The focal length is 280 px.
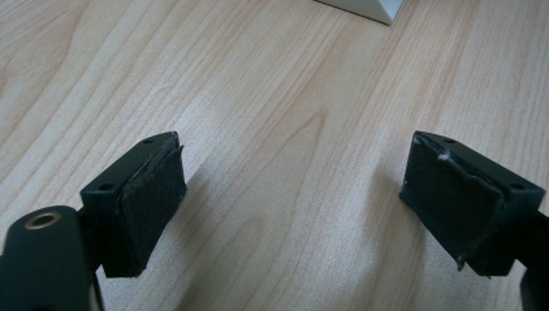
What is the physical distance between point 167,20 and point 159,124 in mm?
58

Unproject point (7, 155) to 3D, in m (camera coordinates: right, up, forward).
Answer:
(-0.101, 0.000, 0.106)

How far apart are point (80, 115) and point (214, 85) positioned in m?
0.055

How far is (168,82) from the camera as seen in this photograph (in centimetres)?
12.0

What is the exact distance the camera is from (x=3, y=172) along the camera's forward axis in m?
0.103

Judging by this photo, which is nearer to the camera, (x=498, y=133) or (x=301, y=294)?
(x=301, y=294)

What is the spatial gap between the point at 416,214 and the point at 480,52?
0.294ft

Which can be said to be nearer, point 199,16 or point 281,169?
point 281,169

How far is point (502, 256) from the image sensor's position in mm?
62

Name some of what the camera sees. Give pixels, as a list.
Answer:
- pale rack (363, 7)

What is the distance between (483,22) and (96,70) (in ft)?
0.593

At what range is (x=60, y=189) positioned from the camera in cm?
10.1

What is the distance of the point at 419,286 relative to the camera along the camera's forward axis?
0.088m

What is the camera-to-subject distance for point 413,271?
90 mm

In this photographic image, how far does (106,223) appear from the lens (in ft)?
0.197

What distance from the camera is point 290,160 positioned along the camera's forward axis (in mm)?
105

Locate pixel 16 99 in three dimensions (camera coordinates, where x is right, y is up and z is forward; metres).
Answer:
(-0.107, 0.023, 0.116)

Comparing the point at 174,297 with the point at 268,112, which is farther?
the point at 268,112
